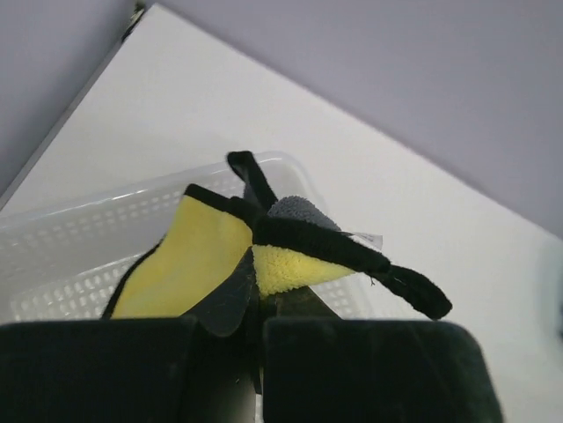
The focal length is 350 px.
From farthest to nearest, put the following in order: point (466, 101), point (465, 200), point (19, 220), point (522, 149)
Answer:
point (465, 200) → point (522, 149) → point (466, 101) → point (19, 220)

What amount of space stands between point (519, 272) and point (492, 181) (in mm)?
172

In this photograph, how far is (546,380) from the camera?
22.27 inches

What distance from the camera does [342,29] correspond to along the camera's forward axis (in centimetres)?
44.0

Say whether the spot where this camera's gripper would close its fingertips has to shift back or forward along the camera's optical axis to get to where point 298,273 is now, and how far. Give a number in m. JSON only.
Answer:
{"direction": "back", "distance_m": 0.050}

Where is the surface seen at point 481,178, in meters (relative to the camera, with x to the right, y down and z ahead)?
(0.355, -0.068, 0.613)

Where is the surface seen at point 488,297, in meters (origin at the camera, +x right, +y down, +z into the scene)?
(0.342, 0.135, 0.570)

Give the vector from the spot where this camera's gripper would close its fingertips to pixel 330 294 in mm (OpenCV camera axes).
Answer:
(56, 68, 220)

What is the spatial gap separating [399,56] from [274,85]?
7.19 inches

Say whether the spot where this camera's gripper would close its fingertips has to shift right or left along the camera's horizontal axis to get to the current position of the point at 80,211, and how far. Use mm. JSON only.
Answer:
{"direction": "left", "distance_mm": 165}

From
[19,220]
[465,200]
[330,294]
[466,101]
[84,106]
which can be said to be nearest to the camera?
[19,220]

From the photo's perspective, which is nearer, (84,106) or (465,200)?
(84,106)

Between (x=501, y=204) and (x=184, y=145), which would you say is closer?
(x=184, y=145)

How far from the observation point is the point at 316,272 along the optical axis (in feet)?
0.331

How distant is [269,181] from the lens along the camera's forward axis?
364 millimetres

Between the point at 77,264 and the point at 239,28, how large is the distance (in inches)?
14.80

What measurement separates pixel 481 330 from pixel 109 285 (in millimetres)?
541

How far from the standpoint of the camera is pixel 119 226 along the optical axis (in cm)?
32.3

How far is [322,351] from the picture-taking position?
32 millimetres

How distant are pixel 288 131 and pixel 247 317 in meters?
0.457

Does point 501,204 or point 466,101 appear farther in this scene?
point 501,204

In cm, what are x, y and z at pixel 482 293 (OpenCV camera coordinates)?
(33.0, 12.7, 56.7)

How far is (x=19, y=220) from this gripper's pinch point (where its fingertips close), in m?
0.234

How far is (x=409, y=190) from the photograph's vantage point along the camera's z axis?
0.570 m

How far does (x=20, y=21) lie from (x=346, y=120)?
1.388 ft

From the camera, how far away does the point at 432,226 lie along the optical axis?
0.566m

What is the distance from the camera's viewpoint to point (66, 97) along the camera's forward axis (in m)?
0.412
